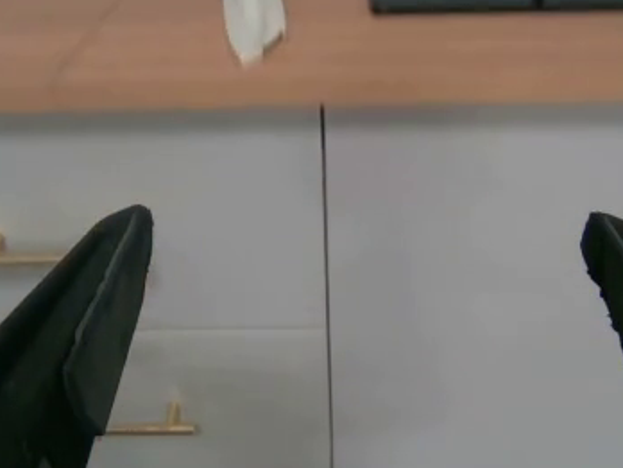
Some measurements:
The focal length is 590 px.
The estimated depth of the cabinet fronts seen at (511, 278) from the camera is 0.453 metres.
The range from the camera to the surface at (271, 47) is 0.349 metres.
Going straight from the cabinet fronts seen at (511, 278) to the surface at (330, 427) covers 0.276 metres.
